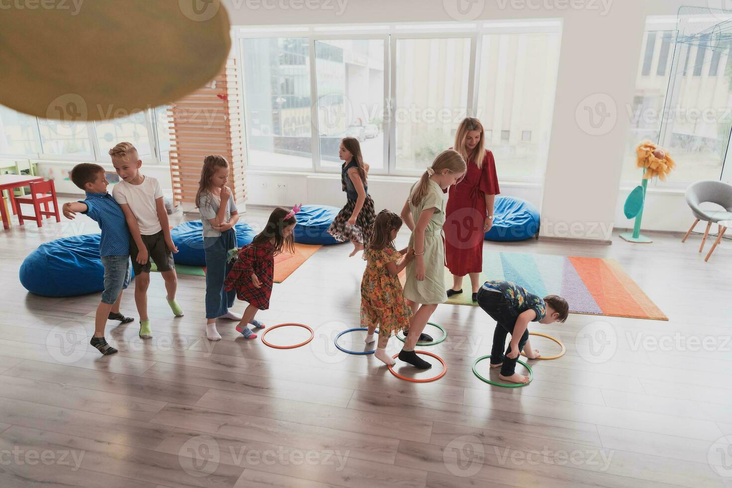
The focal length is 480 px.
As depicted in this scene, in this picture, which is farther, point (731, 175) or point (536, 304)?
point (731, 175)

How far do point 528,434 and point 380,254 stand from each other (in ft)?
4.16

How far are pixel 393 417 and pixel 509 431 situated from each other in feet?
1.99

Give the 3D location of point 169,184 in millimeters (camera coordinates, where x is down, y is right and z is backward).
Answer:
(-998, -3291, -8016)

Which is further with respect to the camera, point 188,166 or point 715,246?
point 188,166

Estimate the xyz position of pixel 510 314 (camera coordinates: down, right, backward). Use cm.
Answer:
(41, 84, -277)

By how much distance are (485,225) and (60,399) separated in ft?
10.2

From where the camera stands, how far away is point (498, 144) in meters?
6.70

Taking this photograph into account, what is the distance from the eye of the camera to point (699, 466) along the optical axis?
2.26 meters

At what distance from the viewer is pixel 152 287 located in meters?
4.32

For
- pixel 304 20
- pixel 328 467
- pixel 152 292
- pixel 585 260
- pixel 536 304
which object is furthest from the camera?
pixel 304 20

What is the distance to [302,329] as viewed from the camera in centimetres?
359

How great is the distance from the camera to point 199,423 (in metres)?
2.54

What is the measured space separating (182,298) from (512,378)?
2761mm

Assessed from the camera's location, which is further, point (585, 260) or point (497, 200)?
point (497, 200)

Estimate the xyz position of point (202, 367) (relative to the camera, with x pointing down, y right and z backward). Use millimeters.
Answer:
(790, -1050, -3062)

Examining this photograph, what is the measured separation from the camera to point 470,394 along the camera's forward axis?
281 centimetres

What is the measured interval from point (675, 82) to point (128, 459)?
277 inches

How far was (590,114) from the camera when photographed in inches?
214

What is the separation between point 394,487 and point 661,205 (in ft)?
18.9

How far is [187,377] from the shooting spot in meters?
2.95

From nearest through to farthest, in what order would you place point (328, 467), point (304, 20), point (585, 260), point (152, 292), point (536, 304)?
1. point (328, 467)
2. point (536, 304)
3. point (152, 292)
4. point (585, 260)
5. point (304, 20)

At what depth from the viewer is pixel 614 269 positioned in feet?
16.0
